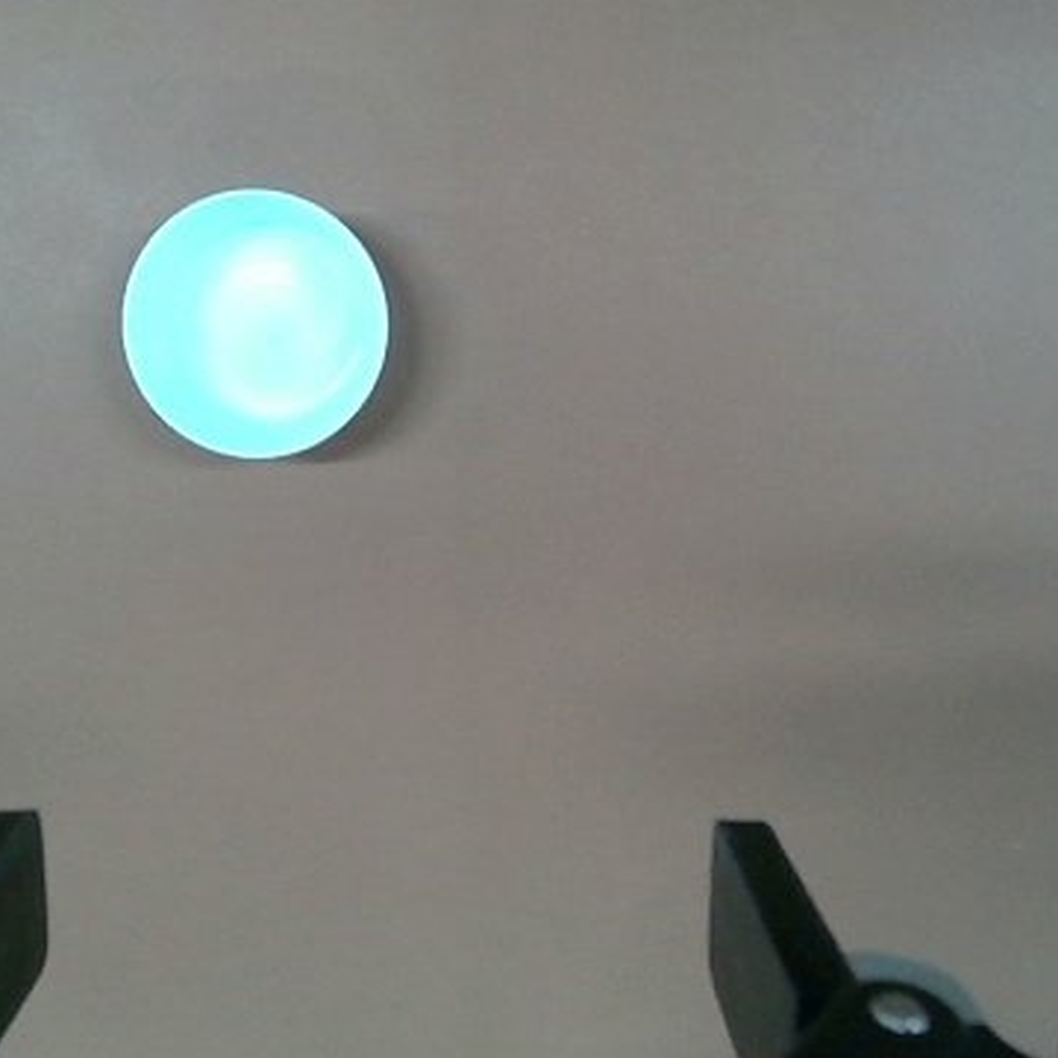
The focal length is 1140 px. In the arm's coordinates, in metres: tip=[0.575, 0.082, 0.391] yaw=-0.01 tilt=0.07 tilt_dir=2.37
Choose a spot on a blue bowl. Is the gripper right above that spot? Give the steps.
Blue bowl: pixel (257, 315)
Spot straight below the gripper: (473, 499)
Error right in the image: about -0.102 m
Error up in the image: about 0.089 m
Image right, in the arm's axes = (cos(yaw), sin(yaw)) = (cos(-0.01), sin(-0.01)) = (1.000, -0.010)
Image up, in the arm's axes = (-sin(yaw), cos(yaw)) = (0.010, 1.000)
Move = error right * image right + error up * image up = -0.102 * (1.000, -0.010) + 0.089 * (0.010, 1.000) = (-0.101, 0.090) m
New position = tip + move = (0.575, 0.082) + (-0.101, 0.090) = (0.474, 0.172) m
Length of the move = sqrt((-0.101)^2 + 0.090^2) = 0.135 m
Lined up (within 0.02 m)? 0.135 >= 0.02, so no
